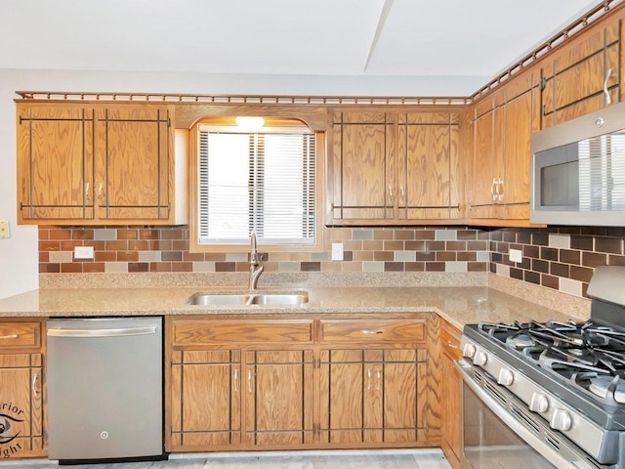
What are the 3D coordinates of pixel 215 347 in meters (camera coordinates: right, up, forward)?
(-0.54, -0.62, 2.28)

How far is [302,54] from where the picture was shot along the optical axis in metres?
2.61

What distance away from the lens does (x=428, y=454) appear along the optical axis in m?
2.37

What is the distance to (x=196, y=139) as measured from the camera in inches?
113

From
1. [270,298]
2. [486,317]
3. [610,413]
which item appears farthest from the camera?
[270,298]

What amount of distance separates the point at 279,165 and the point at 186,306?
3.96 feet

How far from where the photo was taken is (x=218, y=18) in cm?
218

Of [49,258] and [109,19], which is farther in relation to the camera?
[49,258]

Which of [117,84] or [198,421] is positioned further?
[117,84]

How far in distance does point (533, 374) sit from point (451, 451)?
3.50 feet

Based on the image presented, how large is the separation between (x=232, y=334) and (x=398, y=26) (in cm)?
188

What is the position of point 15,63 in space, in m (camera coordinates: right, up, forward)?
(-2.01, 1.15, 2.79)

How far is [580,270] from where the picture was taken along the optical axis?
2045 millimetres

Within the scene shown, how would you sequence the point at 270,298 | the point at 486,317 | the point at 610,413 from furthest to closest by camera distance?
1. the point at 270,298
2. the point at 486,317
3. the point at 610,413

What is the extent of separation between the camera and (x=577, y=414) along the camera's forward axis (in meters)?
1.08

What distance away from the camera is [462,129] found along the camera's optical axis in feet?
8.81

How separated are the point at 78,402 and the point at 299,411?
3.88ft

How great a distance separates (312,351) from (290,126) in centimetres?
157

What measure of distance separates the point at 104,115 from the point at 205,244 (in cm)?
104

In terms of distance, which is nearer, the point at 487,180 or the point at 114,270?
the point at 487,180

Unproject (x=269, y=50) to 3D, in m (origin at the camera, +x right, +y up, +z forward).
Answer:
(-0.27, 1.15, 2.56)

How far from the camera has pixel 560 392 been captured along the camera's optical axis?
1.18 m

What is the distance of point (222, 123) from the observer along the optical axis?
2.89 metres
